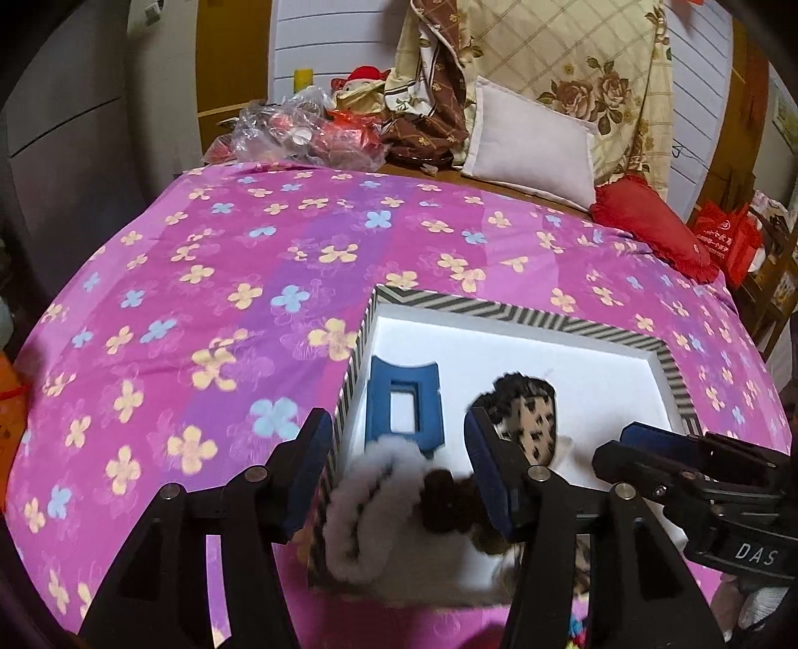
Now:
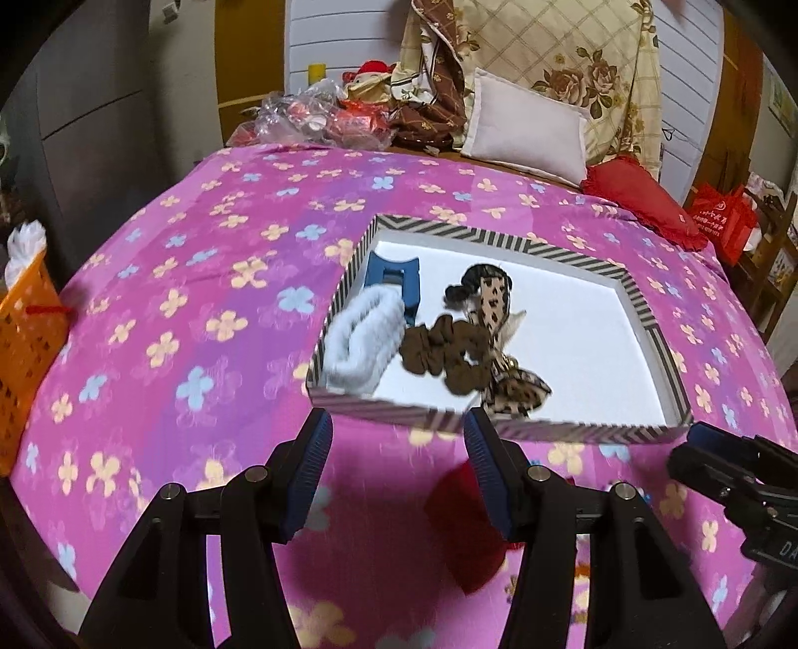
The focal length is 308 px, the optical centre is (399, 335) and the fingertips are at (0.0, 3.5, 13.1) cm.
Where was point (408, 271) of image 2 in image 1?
[424, 384]
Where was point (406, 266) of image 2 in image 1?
[421, 376]
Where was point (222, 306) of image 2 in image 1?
[183, 417]
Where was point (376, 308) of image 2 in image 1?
[389, 479]
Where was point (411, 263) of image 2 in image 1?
[428, 371]
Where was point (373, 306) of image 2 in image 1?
[385, 476]
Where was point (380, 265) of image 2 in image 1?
[387, 374]
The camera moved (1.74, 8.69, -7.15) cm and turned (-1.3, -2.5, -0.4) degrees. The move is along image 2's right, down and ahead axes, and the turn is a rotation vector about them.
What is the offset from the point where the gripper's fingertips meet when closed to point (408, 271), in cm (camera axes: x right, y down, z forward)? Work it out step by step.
Match in image 1: (424, 384)
Lens distortion: small
Without the rotation = (424, 384) rotated by (1.3, 2.5, 0.4) degrees = (437, 377)
Disparity in y = 377 − 271 = 106 px
Pixels from centre = 377 − 335 = 42 px
Depth = (focal length × move down − pixels from centre × move ahead) / disparity = (308 × 8.69 − 42 × (-7.15)) / 106 = (2676.52 − (-300.3)) / 106 = 2976.82 / 106 = 28.1 cm
Right of the camera = (x − centre x) × depth / focal length = (408 − 399) × 28.1 / 308 = 0.8 cm
Down from the camera = (y − centre y) × depth / focal length = (271 − 335) × 28.1 / 308 = -5.8 cm
Offset = (right, down, depth) − fingertips = (0.8, -5.8, 28.1) − (0.0, 3.5, 13.1) = (0.8, -9.3, 15.0) cm
Between the fingers? no
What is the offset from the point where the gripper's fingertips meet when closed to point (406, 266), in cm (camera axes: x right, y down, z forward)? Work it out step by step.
Match in image 1: (421, 376)
Lens distortion: small
Without the rotation = (421, 376) rotated by (1.3, 2.5, 0.4) degrees = (434, 369)
Disparity in y = 369 − 266 = 103 px
Pixels from centre = 369 − 335 = 34 px
Depth = (focal length × move down − pixels from centre × move ahead) / disparity = (308 × 8.69 − 34 × (-7.15)) / 103 = (2676.52 − (-243.1)) / 103 = 2919.62 / 103 = 28.3 cm
Right of the camera = (x − centre x) × depth / focal length = (406 − 399) × 28.3 / 308 = 0.6 cm
Down from the camera = (y − centre y) × depth / focal length = (266 − 335) × 28.3 / 308 = -6.3 cm
Offset = (right, down, depth) − fingertips = (0.6, -6.3, 28.3) − (0.0, 3.5, 13.1) = (0.6, -9.8, 15.2) cm
Between the fingers? no
